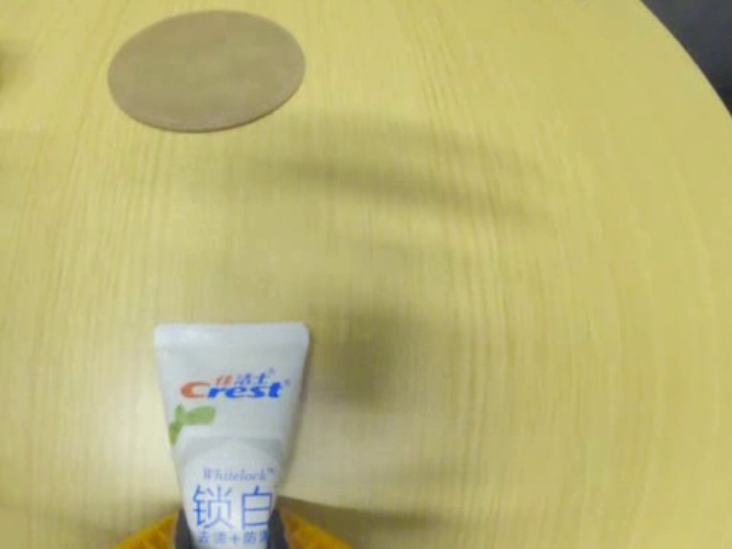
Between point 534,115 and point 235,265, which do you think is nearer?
point 235,265

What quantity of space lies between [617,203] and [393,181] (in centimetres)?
11.8

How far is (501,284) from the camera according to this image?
172 mm

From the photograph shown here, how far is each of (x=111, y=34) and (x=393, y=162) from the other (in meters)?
0.152

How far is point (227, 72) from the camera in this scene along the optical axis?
0.175 meters

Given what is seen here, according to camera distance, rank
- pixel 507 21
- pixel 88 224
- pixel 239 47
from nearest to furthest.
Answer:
1. pixel 88 224
2. pixel 239 47
3. pixel 507 21

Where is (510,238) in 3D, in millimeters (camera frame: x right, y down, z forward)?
(58, -17, 180)

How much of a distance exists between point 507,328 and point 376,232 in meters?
0.063

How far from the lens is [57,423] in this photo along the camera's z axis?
4.81 inches

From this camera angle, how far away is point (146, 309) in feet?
0.461

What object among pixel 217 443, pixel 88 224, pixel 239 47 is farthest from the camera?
pixel 239 47

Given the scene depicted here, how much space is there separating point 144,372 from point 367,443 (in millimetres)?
79

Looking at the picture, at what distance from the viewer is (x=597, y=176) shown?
204 millimetres

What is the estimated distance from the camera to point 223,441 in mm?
120

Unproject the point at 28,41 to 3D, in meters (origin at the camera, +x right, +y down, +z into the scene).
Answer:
(-0.159, -0.147, 0.165)

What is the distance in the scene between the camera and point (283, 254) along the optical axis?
15.7 cm

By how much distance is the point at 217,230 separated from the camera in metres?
0.154

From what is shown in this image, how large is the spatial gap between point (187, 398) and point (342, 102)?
0.468 feet

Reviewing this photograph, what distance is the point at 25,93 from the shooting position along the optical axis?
15.6cm

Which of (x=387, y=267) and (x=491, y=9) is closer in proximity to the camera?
(x=387, y=267)

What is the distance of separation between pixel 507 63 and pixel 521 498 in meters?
0.226

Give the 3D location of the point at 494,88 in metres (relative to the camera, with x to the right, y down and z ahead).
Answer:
(0.068, -0.102, 0.206)
